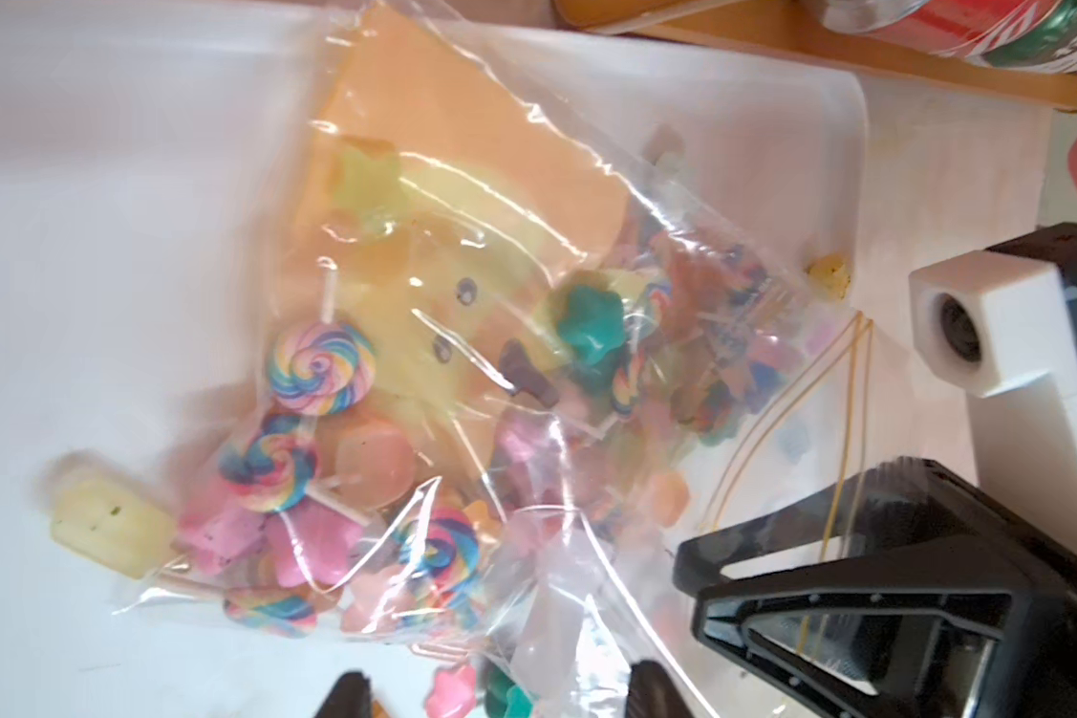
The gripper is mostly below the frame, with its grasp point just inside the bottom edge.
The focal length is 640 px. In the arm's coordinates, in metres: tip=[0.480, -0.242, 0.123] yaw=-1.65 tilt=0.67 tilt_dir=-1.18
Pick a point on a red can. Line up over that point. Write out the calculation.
Red can: pixel (954, 0)
Where the gripper would land: (303, 502)
Offset right in the image ≈ 0.217 m
Offset up in the image ≈ 0.131 m
Image right, in the arm's axes = (cos(yaw), sin(yaw)) = (cos(-1.65), sin(-1.65)) = (-0.079, -0.997)
Image up, in the arm's axes = (-sin(yaw), cos(yaw)) = (0.997, -0.079)
Move = offset right * image right + offset up * image up = 0.217 * (-0.079, -0.997) + 0.131 * (0.997, -0.079) = (0.113, -0.227) m
Target = tip + move = (0.480, -0.242) + (0.113, -0.227) = (0.593, -0.469) m
Distance to move = sqrt(0.113^2 + (-0.227)^2) = 0.254 m
Already lined up (within 0.02 m)? 0.254 >= 0.02, so no
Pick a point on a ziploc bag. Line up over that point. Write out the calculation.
Ziploc bag: pixel (533, 338)
Where the gripper would land: (303, 502)
Offset right in the image ≈ 0.076 m
Offset up in the image ≈ 0.029 m
Image right, in the arm's axes = (cos(yaw), sin(yaw)) = (cos(-1.65), sin(-1.65)) = (-0.079, -0.997)
Image up, in the arm's axes = (-sin(yaw), cos(yaw)) = (0.997, -0.079)
Move = offset right * image right + offset up * image up = 0.076 * (-0.079, -0.997) + 0.029 * (0.997, -0.079) = (0.023, -0.078) m
Target = tip + move = (0.480, -0.242) + (0.023, -0.078) = (0.503, -0.320) m
Distance to move = sqrt(0.023^2 + (-0.078)^2) = 0.081 m
Already lined up (within 0.02 m)? 0.081 >= 0.02, so no
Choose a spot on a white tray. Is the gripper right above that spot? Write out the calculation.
White tray: pixel (11, 147)
Where the gripper would land: (303, 502)
Offset right in the image ≈ -0.050 m
Offset up in the image ≈ 0.079 m
Image right, in the arm's axes = (cos(yaw), sin(yaw)) = (cos(-1.65), sin(-1.65)) = (-0.079, -0.997)
Image up, in the arm's axes = (-sin(yaw), cos(yaw)) = (0.997, -0.079)
Move = offset right * image right + offset up * image up = -0.050 * (-0.079, -0.997) + 0.079 * (0.997, -0.079) = (0.083, 0.044) m
Target = tip + move = (0.480, -0.242) + (0.083, 0.044) = (0.563, -0.198) m
Distance to move = sqrt(0.083^2 + 0.044^2) = 0.094 m
Lined up (within 0.02 m)? 0.094 >= 0.02, so no
